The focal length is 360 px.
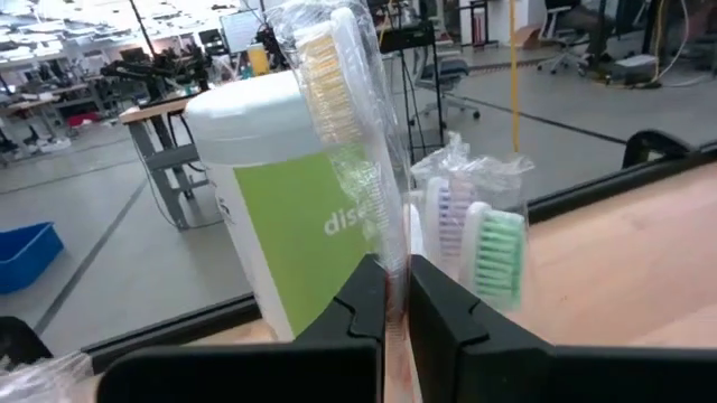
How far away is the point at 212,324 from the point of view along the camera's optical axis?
34.0 centimetres

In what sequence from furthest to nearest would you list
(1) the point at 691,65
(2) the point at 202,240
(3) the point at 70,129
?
1. (3) the point at 70,129
2. (1) the point at 691,65
3. (2) the point at 202,240

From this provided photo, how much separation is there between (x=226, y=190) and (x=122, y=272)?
2409 mm

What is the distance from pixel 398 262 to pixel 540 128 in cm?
344.9

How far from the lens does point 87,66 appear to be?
15.646ft

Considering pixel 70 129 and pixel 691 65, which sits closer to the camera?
pixel 691 65

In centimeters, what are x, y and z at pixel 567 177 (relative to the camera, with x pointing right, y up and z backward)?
(130.6, 17.6, -228.7)

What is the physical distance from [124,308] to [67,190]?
2.836 m

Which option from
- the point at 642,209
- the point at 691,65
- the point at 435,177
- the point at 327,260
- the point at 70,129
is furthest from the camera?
the point at 70,129

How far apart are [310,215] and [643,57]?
16.200 feet

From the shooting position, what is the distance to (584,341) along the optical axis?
266 mm

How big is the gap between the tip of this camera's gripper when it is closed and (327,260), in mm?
110

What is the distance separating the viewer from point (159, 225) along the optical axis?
8.735ft

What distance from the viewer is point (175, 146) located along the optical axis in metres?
2.633

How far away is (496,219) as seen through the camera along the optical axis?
10.1 cm

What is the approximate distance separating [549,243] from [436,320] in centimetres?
35.2

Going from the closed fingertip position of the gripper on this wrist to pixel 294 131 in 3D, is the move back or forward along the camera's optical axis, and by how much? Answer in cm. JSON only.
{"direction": "forward", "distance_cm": 6.9}

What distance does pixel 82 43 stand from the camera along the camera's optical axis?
4.536m

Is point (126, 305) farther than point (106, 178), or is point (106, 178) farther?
point (106, 178)

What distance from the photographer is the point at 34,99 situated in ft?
16.176

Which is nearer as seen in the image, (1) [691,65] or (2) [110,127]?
(1) [691,65]

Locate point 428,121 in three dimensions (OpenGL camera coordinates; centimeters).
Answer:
(64.9, 80.9, -350.6)

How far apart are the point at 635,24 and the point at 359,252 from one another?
17.197ft

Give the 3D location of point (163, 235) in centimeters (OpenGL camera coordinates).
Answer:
(-137.7, -21.2, -250.6)

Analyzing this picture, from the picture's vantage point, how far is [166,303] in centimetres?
181.3

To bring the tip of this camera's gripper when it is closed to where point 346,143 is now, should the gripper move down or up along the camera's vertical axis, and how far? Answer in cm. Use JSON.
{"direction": "up", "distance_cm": 3.5}

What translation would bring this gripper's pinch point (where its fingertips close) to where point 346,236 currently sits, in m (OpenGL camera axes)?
(-0.019, 0.000, -0.104)
